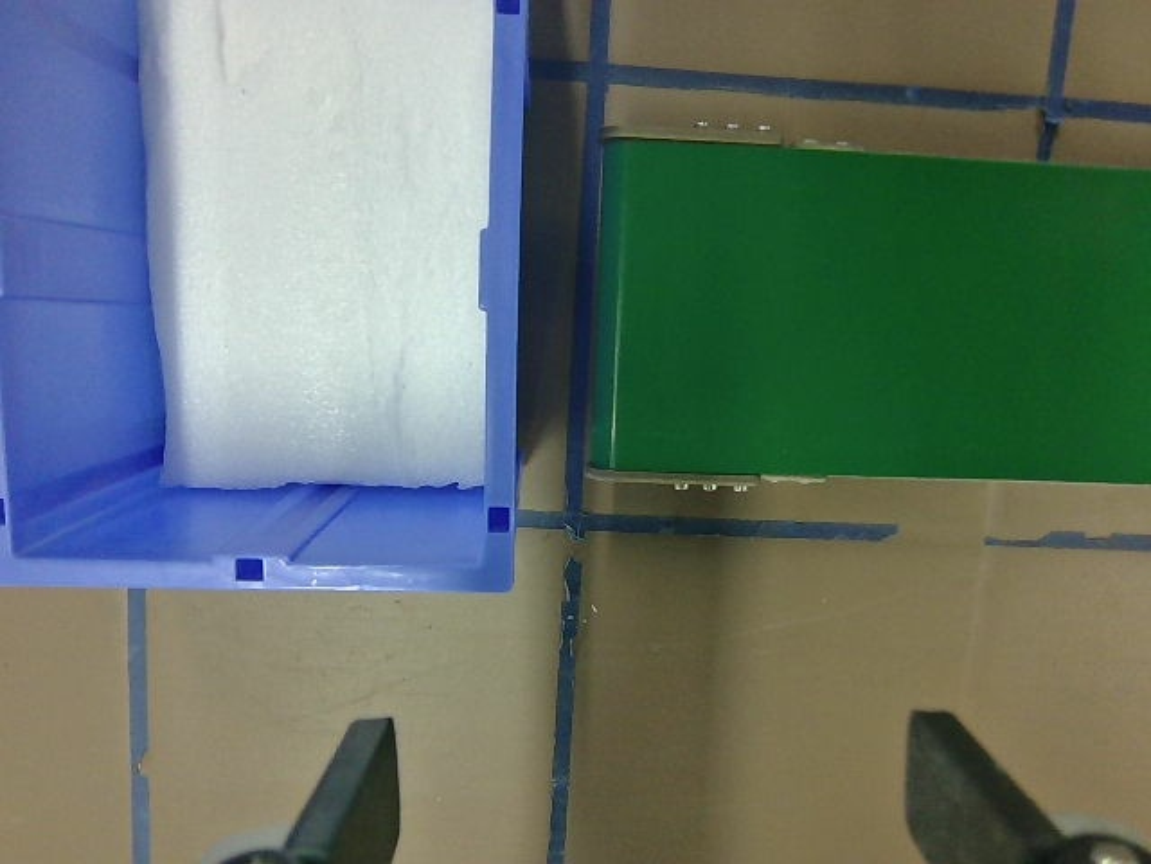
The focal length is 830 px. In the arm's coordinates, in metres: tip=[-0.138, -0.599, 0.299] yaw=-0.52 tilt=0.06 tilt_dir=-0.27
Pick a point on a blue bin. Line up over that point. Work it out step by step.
Blue bin: at (90, 517)
Spot straight below the gripper: (575, 485)
Offset right in the image ≈ -0.216 m
Offset up in the image ≈ 0.007 m, ignoring height (the point only appears below the landing spot because of the viewpoint)
Image right, in the arm's axes = (cos(yaw), sin(yaw)) = (cos(-0.52), sin(-0.52)) = (0.868, -0.497)
Image up, in the arm's axes = (-sin(yaw), cos(yaw)) = (0.497, 0.868)
Move = offset right × image right + offset up × image up = -0.216 × (0.868, -0.497) + 0.007 × (0.497, 0.868) = (-0.184, 0.113) m
Target = tip + move = (-0.138, -0.599) + (-0.184, 0.113) = (-0.322, -0.486) m
Length of the move = √((-0.184)² + 0.113²) = 0.216 m
Lined up before moving (within 0.02 m)? 0.216 ≥ 0.02, so no
